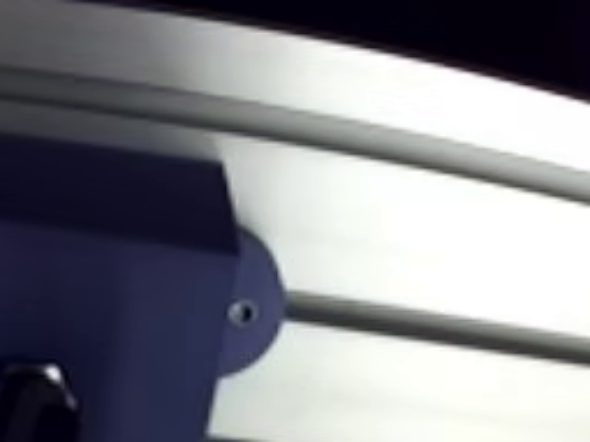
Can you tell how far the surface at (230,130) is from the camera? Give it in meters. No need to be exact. Roughly 0.23 m.
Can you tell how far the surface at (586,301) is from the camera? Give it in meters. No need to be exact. Roughly 0.26 m.
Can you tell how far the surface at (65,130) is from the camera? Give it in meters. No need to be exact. Roughly 0.23 m.
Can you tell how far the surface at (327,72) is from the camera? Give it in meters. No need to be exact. Roughly 0.23 m.
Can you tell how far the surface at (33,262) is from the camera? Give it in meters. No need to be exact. Roughly 0.16 m.
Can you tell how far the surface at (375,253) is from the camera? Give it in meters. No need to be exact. Roughly 0.25 m.
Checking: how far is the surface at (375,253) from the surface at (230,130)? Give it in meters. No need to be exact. Roughly 0.05 m.
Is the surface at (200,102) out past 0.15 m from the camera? Yes.
